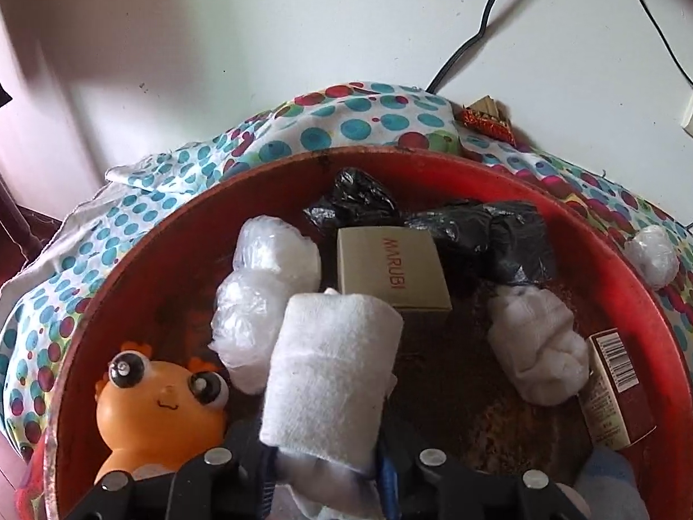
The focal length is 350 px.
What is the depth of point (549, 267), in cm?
14.4
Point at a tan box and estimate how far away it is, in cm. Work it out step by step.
Location: (391, 264)
Opposite edges: (338, 279), (445, 279)
Size in the image = 445 - 338 = 107 px
Actual size ~ 4.4 cm
Distance = focal length * actual size / size in the image = 350 * 4.4 / 107 = 14.4 cm
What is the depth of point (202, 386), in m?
0.119
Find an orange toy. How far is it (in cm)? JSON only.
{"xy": [160, 414], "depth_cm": 10.3}
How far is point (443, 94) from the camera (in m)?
0.312
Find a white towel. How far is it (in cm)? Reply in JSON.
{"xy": [545, 358], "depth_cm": 13.0}
